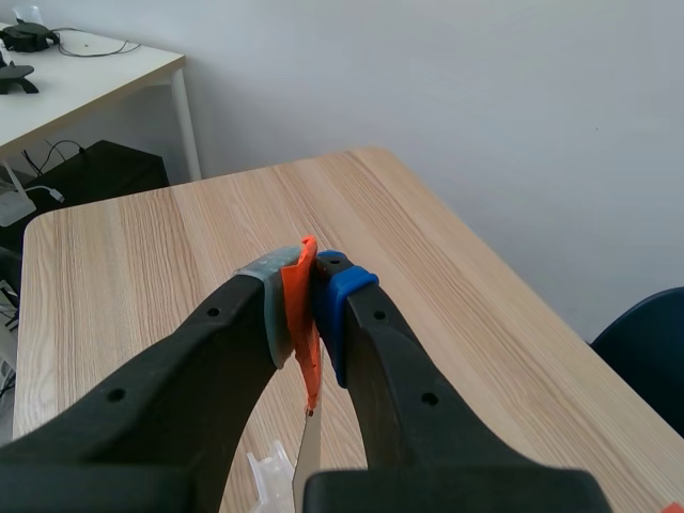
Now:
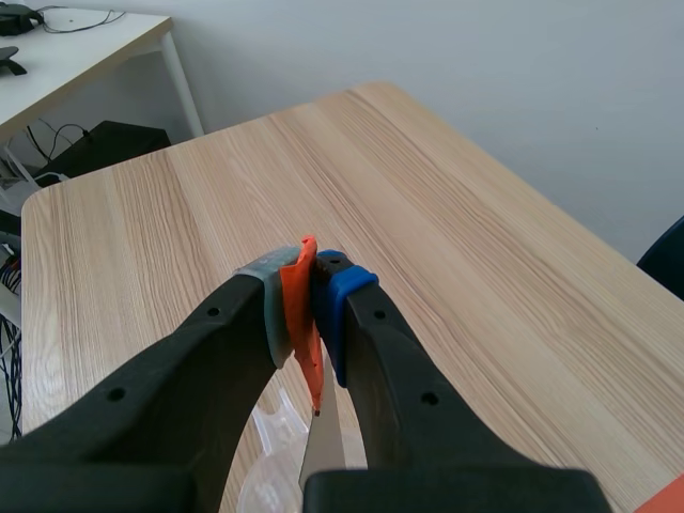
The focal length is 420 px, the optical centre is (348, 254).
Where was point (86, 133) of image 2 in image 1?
[82, 150]
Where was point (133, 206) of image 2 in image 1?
[136, 241]
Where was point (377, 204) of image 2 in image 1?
[368, 265]
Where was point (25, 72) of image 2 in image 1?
[36, 91]
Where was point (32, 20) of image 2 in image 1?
[48, 40]
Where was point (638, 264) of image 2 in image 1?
[592, 346]
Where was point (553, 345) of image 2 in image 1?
[515, 415]
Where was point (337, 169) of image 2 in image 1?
[332, 227]
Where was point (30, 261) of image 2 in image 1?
[30, 285]
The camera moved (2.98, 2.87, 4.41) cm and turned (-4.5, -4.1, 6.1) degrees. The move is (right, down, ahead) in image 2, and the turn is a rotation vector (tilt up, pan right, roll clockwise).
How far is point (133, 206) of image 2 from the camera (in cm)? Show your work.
Match in image 1: (136, 241)
Lens distortion: small
Without the rotation = (136, 241) rotated by (4.5, 4.1, -6.1) degrees = (170, 229)
Shift in x = 170 − 133 = 37 px
Pixels from centre = 170 − 348 = -178 px
Depth = (focal length × move right − pixels from centre × move ahead) ÷ shift = (420 × 2.98 − (-178) × 4.41) ÷ 37 = (1251.6 − (-784.98)) ÷ 37 = 2036.58 ÷ 37 = 55.0 cm
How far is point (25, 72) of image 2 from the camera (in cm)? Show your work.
Match in image 1: (36, 91)
Lens distortion: too large to triangulate
Estimated depth ≈ 83.0 cm
